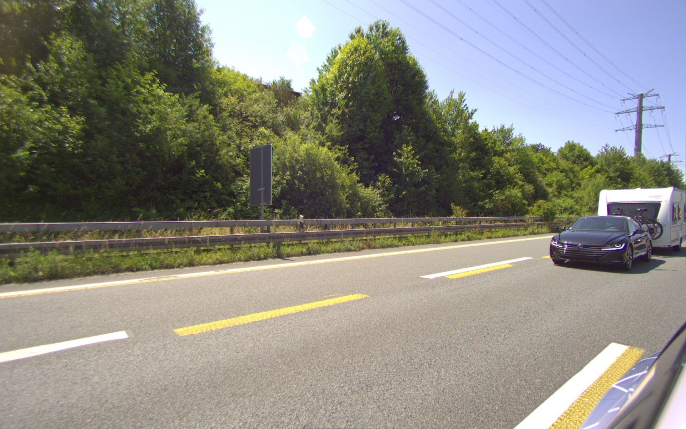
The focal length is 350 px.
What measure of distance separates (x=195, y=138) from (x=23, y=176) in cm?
622

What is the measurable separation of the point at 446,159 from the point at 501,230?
8472 millimetres

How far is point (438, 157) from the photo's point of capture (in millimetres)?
25782

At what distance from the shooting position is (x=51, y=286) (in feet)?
22.9

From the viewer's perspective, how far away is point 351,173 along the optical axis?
65.3ft

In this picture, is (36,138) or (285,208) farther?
(285,208)

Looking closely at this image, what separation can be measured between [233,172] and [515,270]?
510 inches

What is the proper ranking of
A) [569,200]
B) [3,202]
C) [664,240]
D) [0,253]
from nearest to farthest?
[0,253], [3,202], [664,240], [569,200]

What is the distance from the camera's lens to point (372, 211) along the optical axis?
64.8 feet

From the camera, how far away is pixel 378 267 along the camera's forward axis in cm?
945

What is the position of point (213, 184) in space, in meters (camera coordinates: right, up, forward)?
(-5.32, 1.07, 15.08)

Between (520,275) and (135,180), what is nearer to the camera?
(520,275)

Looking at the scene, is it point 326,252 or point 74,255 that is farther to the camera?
point 326,252

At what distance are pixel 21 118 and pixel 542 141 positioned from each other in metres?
58.3

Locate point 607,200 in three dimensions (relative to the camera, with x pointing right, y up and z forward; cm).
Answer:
(1104, 40, 1452)

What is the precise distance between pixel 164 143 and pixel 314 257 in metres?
7.49

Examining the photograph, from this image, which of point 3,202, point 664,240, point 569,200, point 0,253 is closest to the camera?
point 0,253

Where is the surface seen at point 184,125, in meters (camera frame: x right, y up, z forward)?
(-6.16, 3.27, 14.22)

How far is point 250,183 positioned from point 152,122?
4237 mm

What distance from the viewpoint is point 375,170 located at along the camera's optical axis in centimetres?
2563

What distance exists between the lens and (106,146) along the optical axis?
42.8 feet

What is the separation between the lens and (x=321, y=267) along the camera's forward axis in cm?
941

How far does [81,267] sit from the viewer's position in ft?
26.8
